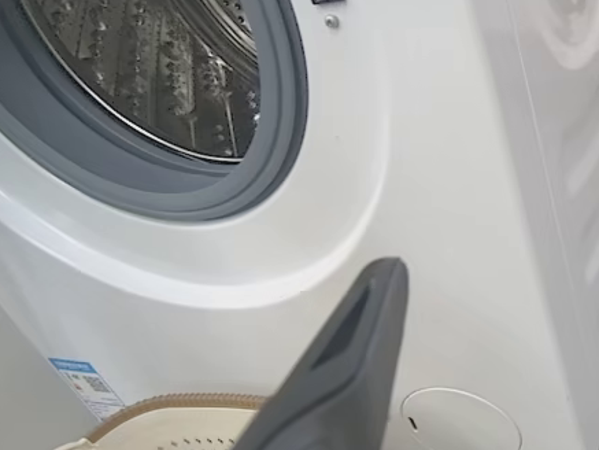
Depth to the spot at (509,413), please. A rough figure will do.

About 0.50 metres

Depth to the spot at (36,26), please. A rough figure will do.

About 0.61 metres

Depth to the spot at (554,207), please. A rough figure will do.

About 0.43 metres

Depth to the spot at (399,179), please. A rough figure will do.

About 0.41 metres

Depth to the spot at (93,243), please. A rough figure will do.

About 0.64 metres

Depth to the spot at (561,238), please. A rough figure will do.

About 0.44 metres

